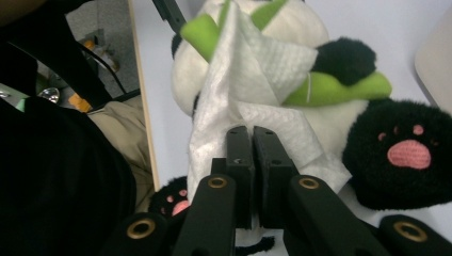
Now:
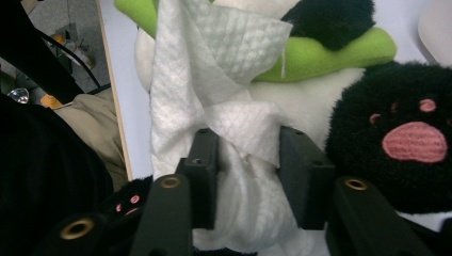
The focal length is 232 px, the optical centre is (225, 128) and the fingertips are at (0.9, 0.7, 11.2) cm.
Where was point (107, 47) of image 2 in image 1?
[138, 57]
